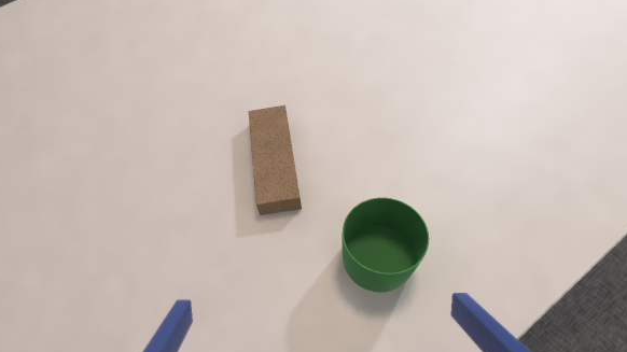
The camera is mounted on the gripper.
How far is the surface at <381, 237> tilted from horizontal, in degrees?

0

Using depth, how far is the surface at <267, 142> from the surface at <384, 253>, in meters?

0.211

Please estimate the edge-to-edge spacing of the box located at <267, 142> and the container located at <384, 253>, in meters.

0.071

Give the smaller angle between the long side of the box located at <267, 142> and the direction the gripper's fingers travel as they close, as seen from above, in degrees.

84

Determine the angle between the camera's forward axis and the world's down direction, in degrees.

34

